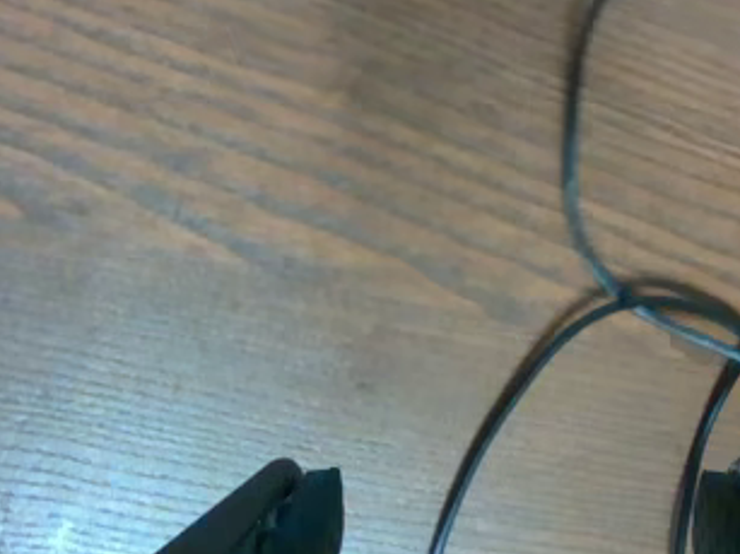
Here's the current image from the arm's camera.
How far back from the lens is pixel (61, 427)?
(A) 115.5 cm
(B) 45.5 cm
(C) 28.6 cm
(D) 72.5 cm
(C)
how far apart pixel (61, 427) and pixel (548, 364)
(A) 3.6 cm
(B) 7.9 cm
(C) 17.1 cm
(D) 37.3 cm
(C)
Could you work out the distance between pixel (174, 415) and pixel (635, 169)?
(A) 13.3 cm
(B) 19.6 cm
(B)
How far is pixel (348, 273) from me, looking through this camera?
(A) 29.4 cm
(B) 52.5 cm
(A)
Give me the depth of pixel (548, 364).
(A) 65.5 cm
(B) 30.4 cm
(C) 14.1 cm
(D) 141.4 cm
(B)
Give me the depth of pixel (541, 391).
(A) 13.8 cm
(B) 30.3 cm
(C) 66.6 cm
(B)
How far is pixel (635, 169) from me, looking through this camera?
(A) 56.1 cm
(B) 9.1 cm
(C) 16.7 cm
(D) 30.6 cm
(D)
